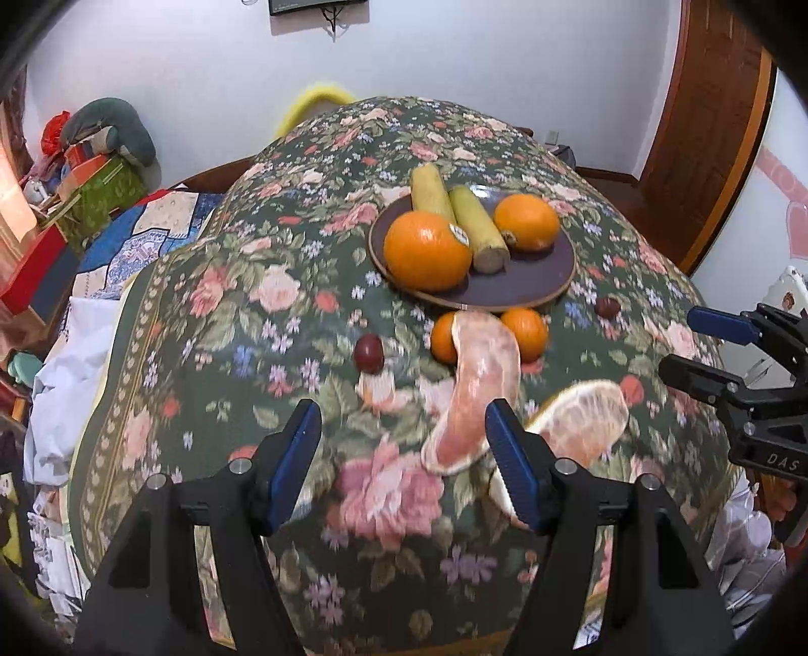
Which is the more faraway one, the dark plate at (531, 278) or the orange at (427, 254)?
the dark plate

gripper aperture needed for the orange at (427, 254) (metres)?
around 0.063m

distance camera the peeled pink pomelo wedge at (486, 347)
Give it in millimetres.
around 177mm

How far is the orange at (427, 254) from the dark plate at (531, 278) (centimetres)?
around 10.5cm

